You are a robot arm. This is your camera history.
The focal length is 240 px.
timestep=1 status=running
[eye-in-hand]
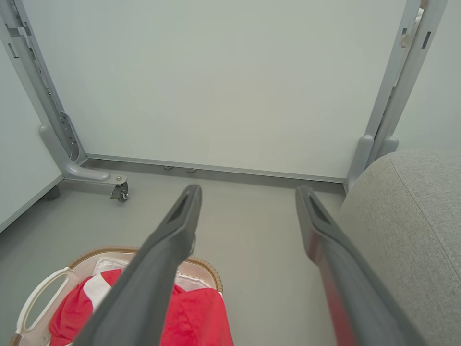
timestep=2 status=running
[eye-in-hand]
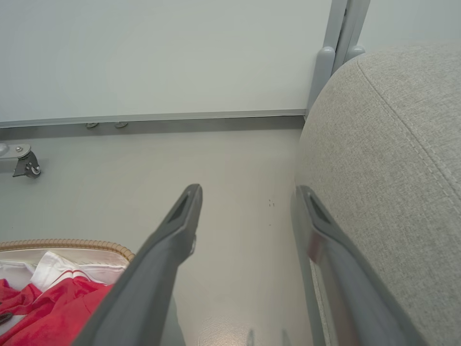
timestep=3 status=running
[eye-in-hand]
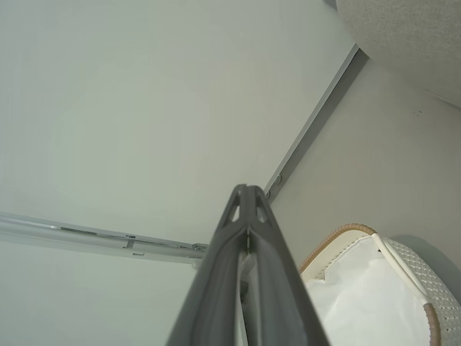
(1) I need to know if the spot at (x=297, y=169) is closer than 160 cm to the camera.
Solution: yes
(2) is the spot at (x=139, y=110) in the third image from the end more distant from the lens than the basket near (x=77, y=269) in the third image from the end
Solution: yes
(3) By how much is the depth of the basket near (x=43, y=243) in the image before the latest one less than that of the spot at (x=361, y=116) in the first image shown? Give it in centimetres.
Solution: 29.5 cm
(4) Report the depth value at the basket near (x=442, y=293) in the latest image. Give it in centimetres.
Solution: 31.4 cm
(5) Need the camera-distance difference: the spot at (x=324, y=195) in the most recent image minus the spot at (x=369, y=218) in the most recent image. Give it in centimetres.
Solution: 15.7 cm
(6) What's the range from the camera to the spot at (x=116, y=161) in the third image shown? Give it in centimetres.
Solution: 75.2 cm
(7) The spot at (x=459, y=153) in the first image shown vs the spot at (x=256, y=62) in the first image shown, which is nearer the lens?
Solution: the spot at (x=459, y=153) in the first image shown
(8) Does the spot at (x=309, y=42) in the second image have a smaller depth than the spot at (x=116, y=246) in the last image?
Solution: yes
